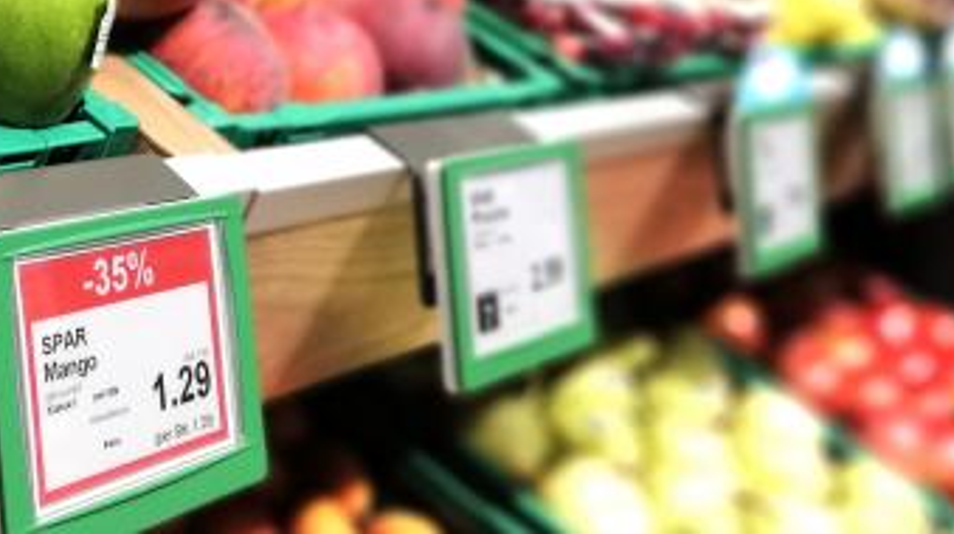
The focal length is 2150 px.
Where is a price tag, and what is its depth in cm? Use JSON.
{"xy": [510, 262], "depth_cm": 98.4}
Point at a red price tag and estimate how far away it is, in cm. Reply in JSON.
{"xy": [125, 363], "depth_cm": 74.5}
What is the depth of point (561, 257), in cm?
103.2
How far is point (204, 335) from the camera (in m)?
0.781
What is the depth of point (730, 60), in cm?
140.2
